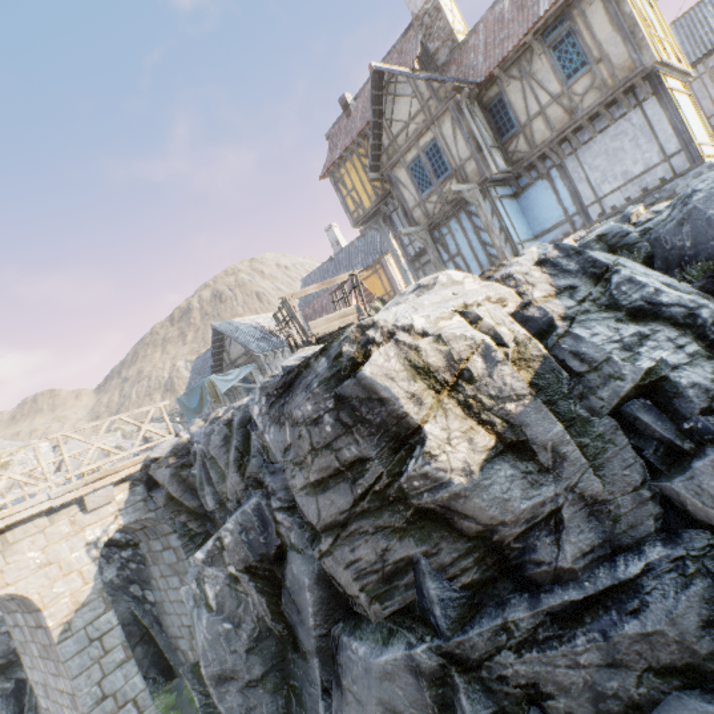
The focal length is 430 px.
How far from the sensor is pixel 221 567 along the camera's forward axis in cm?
793

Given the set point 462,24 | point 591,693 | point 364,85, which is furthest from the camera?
point 364,85

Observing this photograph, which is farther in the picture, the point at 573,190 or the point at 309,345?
the point at 573,190

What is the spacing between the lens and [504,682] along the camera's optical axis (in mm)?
5600

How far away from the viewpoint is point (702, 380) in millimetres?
5465

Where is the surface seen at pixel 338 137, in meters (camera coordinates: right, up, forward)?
(-0.99, 11.36, 22.52)

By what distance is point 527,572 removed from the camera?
580cm

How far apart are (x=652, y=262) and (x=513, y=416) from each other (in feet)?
16.9

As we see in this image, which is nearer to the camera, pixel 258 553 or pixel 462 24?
pixel 258 553

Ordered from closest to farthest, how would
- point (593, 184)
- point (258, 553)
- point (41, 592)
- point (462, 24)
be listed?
point (258, 553) < point (41, 592) < point (593, 184) < point (462, 24)

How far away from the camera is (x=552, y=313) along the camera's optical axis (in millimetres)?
6418

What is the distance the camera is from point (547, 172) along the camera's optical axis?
14960mm

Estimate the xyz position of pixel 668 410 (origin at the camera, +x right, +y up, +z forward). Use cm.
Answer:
(411, -71, 567)

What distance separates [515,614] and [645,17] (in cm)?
1590

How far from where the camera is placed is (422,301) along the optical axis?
22.2ft

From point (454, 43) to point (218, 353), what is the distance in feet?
63.9

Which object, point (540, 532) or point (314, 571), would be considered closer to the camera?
point (540, 532)

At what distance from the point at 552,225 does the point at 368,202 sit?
29.3ft

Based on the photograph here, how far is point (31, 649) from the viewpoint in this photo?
9759 millimetres

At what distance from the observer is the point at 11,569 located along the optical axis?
8285 millimetres

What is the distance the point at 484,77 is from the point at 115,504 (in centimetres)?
1703

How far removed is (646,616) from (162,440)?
35.2 ft

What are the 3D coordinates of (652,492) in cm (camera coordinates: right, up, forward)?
(392, -181, 566)
